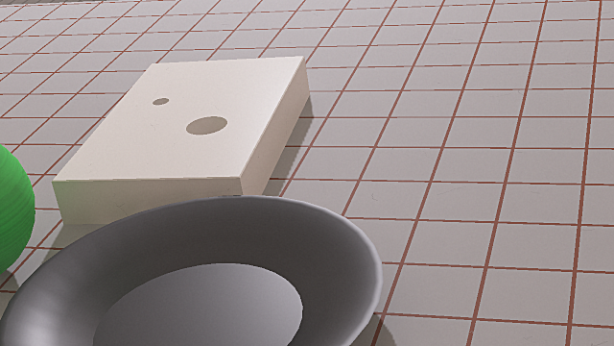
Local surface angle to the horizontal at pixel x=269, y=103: 0°
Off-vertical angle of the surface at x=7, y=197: 14°
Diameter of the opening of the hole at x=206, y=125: 2 cm
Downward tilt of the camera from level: 28°
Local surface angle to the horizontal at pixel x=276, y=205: 22°
